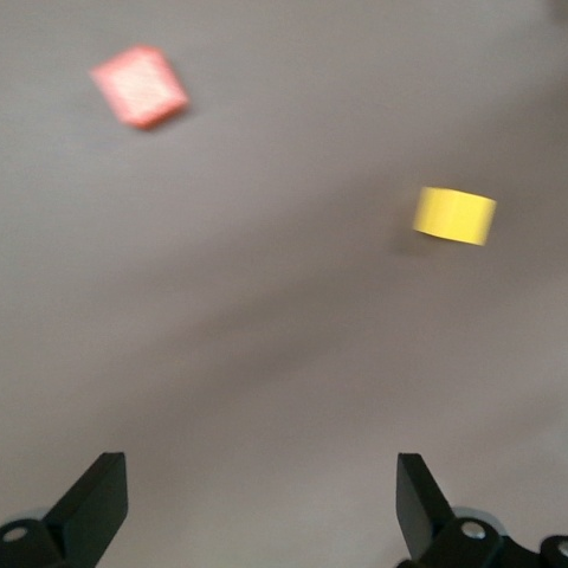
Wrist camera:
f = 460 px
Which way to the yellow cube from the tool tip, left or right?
Pretty sure it's right.
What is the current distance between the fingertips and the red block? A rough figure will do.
I estimate 35 centimeters.
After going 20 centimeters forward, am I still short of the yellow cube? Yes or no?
Yes
